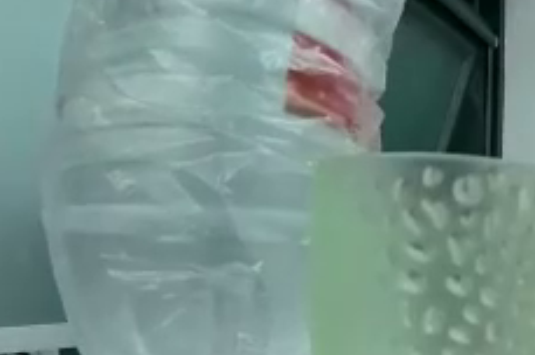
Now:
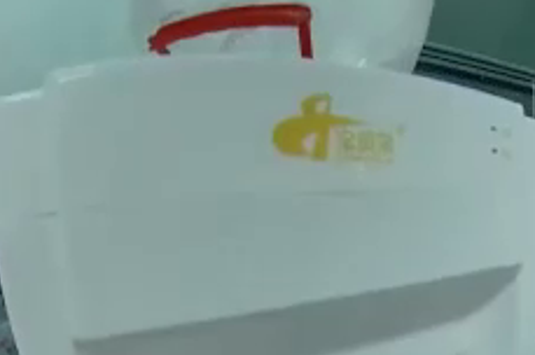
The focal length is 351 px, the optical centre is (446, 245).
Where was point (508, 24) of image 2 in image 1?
[404, 140]
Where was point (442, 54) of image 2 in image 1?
hidden
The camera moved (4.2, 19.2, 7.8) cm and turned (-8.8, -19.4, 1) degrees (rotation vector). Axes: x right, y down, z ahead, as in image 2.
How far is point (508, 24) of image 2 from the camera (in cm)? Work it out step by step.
Same point in image 1: (404, 140)
Lens distortion: too large to triangulate
Depth by eye ≈ 111.6 cm
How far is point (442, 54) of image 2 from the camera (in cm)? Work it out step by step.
Same point in image 1: hidden, so can't triangulate
Depth by eye ≈ 81.0 cm
